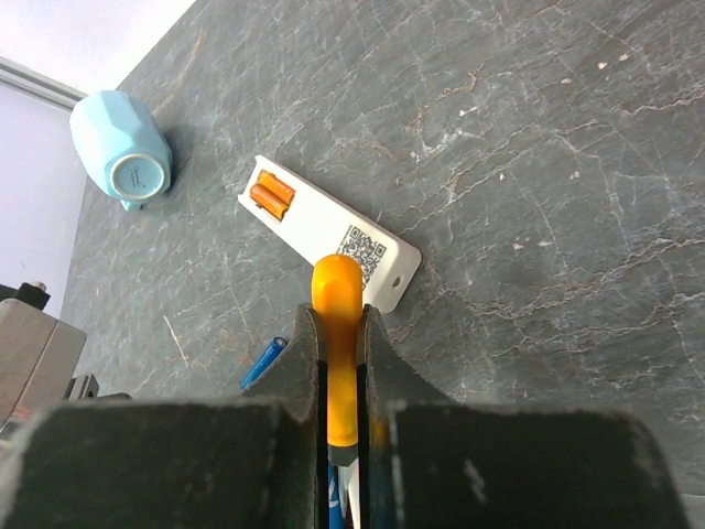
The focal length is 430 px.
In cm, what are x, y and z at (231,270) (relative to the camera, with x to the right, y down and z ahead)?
(-8.8, 0.4, 32.1)

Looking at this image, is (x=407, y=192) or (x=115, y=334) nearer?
(x=407, y=192)

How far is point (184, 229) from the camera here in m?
0.391

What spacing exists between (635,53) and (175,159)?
400mm

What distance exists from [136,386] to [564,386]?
37.3 centimetres

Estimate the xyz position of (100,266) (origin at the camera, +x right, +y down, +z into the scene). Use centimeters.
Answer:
(-31.1, 0.1, 53.3)

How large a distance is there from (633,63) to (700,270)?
81 millimetres

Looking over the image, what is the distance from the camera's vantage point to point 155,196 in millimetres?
417

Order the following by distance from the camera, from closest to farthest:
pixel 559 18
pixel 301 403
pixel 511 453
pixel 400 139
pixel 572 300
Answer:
1. pixel 511 453
2. pixel 301 403
3. pixel 572 300
4. pixel 559 18
5. pixel 400 139

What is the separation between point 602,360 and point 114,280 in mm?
497

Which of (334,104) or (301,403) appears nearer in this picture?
(301,403)

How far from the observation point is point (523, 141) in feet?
0.601

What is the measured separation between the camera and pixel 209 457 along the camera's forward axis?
3.7 centimetres

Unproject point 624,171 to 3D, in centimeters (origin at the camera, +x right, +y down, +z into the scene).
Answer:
(9.9, -3.4, 15.4)

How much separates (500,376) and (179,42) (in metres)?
0.523

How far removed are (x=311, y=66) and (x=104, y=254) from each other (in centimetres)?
38.5

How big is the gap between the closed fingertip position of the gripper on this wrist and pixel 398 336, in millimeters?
65

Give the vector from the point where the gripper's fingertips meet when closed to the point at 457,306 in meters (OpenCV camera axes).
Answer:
(0.049, 0.000, 0.040)

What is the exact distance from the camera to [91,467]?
3.1 centimetres

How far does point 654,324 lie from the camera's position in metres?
0.139

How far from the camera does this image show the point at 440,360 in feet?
0.621

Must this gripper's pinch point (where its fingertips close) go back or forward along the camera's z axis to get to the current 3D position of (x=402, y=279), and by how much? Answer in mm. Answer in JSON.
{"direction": "forward", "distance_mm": 52}

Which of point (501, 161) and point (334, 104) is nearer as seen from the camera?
point (501, 161)

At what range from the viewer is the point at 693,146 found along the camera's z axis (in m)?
0.142

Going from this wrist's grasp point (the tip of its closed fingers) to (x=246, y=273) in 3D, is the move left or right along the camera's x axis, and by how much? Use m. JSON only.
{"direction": "left", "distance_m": 0.072}

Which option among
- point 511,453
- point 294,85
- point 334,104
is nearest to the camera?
point 511,453

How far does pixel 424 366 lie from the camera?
0.194 meters
